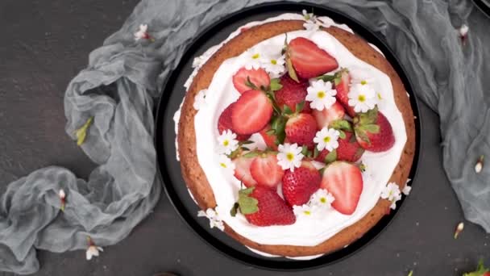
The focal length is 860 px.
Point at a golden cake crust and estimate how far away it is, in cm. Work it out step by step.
Pixel: (237, 49)
Edges: (184, 104), (411, 165)
Apparent size = sqrt((411 - 184)**2 + (165 - 104)**2) = 235 px
Actual size ~ 20.0 cm
Distance from the camera = focal length * actual size / apparent size = 860 * 20.0 / 235 = 73.2 cm
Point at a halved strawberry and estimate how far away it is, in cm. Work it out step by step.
Pixel: (343, 186)
Edges: (337, 161), (350, 214)
Apparent size = sqrt((350 - 337)**2 + (214 - 161)**2) = 55 px
Actual size ~ 4.2 cm
Distance from the camera = focal length * actual size / apparent size = 860 * 4.2 / 55 = 65.7 cm
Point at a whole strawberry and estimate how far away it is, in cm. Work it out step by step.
Pixel: (263, 207)
Edges: (238, 199), (295, 217)
Apparent size = sqrt((295 - 238)**2 + (217 - 199)**2) = 60 px
Actual size ~ 4.6 cm
Distance from the camera = focal length * actual size / apparent size = 860 * 4.6 / 60 = 65.9 cm
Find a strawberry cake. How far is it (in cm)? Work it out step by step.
Pixel: (295, 137)
Edges: (263, 21), (324, 253)
Apparent size = sqrt((324 - 263)**2 + (253 - 21)**2) = 240 px
Actual size ~ 19.1 cm
Distance from the camera = focal length * actual size / apparent size = 860 * 19.1 / 240 = 68.4 cm
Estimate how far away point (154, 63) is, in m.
0.805
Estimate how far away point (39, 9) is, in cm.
83.6
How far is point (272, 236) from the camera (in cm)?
68.9
